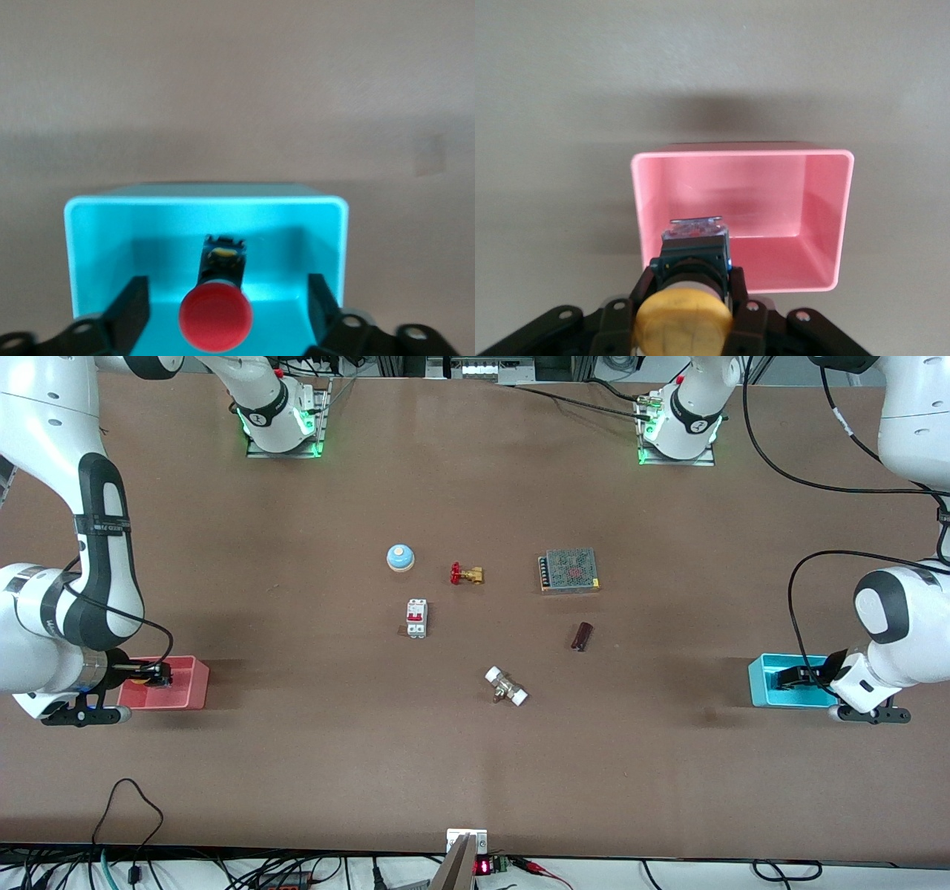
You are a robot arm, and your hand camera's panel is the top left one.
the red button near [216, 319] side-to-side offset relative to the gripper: left 6 mm
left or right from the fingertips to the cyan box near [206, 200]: left
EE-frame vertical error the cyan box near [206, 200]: up 44 mm
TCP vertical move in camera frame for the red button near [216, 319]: down
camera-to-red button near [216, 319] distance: 159 mm
